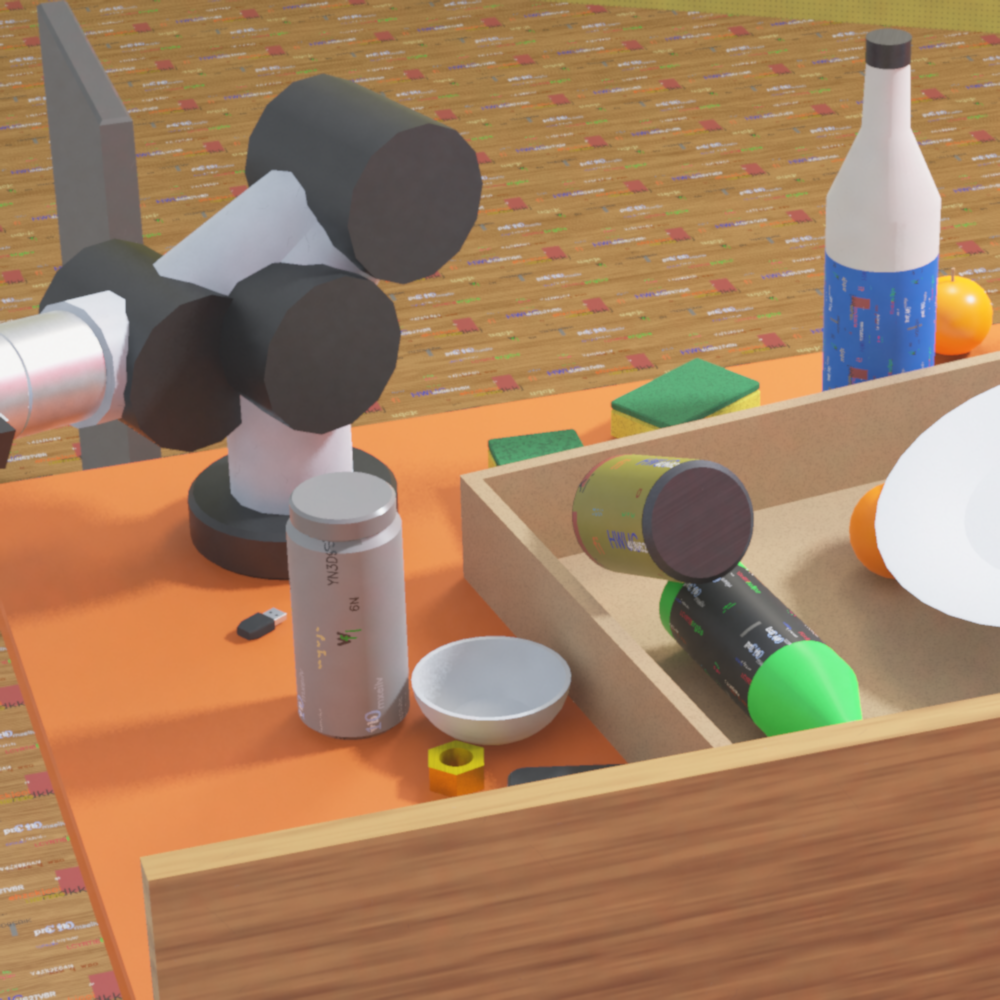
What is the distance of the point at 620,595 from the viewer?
2089mm

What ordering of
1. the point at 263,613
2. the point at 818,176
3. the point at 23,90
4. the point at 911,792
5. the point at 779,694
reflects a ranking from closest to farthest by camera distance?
the point at 911,792 → the point at 779,694 → the point at 263,613 → the point at 818,176 → the point at 23,90

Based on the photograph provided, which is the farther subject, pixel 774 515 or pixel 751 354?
pixel 751 354

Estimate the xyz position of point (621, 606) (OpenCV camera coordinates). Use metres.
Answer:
(0.078, 0.068, 2.077)

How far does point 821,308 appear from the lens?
421.3cm

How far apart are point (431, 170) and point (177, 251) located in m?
0.17

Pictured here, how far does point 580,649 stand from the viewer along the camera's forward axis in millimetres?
1954

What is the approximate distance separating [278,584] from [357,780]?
0.789 ft

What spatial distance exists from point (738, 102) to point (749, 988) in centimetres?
332.8

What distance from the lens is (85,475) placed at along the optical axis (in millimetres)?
2259

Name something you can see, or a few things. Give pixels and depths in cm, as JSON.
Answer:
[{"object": "sponge", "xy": [683, 398], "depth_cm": 227.4}, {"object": "bottle", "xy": [881, 235], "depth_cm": 214.8}]

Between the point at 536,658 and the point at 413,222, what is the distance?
29.7 centimetres

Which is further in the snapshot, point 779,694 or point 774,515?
point 774,515

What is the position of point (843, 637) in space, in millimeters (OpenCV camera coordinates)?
(215, 86, 2036)

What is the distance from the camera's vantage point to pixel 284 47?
5101mm

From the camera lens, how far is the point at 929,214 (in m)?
2.15

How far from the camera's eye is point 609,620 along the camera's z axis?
192.1 centimetres

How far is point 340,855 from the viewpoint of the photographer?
5.001ft
